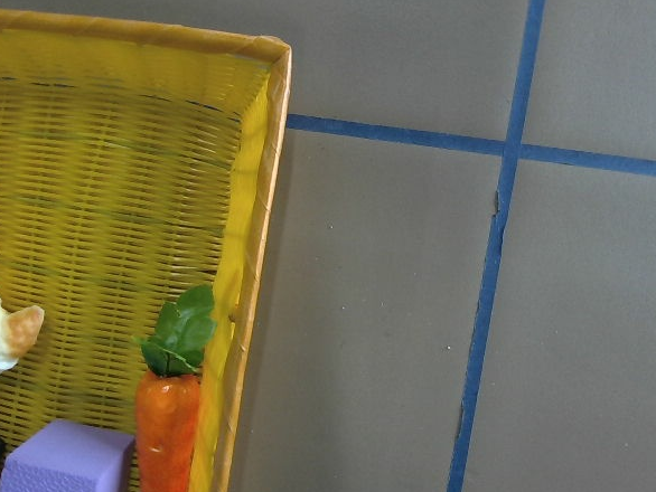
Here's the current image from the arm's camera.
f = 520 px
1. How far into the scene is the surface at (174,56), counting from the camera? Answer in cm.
It's roughly 30.7 cm from the lens.
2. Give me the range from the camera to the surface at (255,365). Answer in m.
The surface at (255,365) sits about 0.369 m away.
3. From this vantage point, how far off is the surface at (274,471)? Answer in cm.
It's 37.4 cm away.
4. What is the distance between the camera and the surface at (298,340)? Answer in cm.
The depth is 36.6 cm.
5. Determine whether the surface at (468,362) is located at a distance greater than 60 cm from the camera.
no
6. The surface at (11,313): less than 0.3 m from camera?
no
